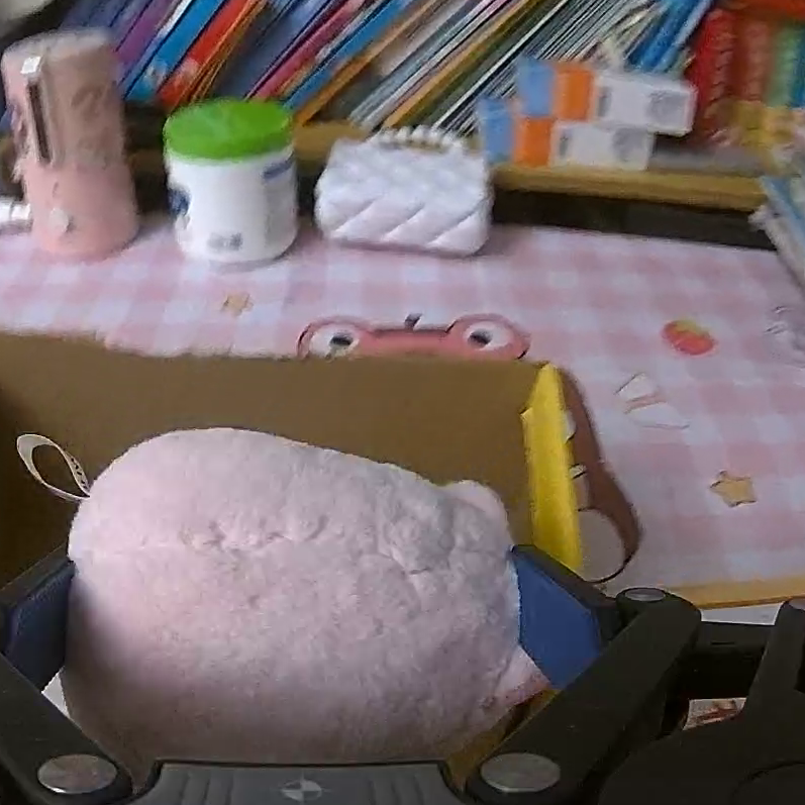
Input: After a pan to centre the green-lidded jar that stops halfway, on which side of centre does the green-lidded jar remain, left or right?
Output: left
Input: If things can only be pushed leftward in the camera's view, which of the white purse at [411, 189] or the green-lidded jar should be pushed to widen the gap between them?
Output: the green-lidded jar
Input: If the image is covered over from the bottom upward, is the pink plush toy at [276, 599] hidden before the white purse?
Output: yes
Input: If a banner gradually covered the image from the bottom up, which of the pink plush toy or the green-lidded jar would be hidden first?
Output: the pink plush toy
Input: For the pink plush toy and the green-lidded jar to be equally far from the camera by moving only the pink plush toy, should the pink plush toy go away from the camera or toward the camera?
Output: away from the camera
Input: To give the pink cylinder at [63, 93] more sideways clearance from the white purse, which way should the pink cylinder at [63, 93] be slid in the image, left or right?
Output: left
